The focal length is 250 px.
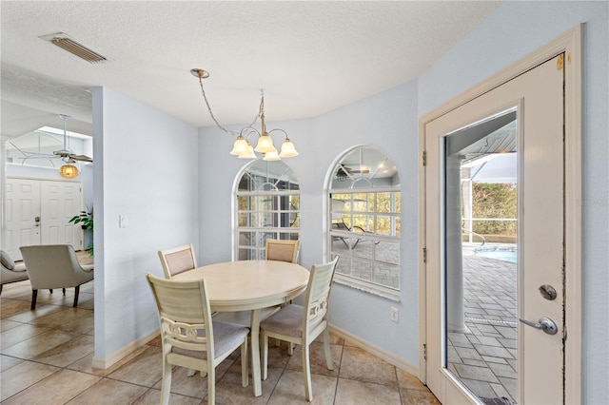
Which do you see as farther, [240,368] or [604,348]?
[240,368]

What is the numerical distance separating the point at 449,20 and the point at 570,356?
5.69 feet

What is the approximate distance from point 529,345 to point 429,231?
859mm

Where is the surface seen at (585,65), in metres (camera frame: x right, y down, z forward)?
(1.08, -0.53, 0.95)

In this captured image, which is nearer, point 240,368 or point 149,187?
point 240,368

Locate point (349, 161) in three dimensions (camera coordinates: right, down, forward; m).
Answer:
(0.51, -0.47, 2.80)

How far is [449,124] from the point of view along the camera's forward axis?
1.70 metres

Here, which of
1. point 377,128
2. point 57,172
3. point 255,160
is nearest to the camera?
point 377,128

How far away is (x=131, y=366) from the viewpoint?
221 cm

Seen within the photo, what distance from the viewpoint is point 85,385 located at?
77.4 inches

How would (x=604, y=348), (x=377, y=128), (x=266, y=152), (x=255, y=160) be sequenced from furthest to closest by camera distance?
(x=255, y=160) → (x=377, y=128) → (x=266, y=152) → (x=604, y=348)

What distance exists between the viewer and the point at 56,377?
2.04 meters

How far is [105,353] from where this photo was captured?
2188mm

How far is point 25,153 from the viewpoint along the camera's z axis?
5785 millimetres

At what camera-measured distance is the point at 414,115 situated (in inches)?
82.4

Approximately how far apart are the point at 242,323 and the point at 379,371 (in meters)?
1.26

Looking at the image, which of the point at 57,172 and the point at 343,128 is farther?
the point at 57,172

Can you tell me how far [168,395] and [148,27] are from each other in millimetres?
2343

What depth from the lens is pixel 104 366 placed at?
7.10 feet

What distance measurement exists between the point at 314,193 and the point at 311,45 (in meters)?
1.66

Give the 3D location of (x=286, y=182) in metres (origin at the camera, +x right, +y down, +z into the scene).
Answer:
(-0.24, -0.28, 3.36)

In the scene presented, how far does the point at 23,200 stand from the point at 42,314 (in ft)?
13.8

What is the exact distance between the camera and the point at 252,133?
10.7 ft
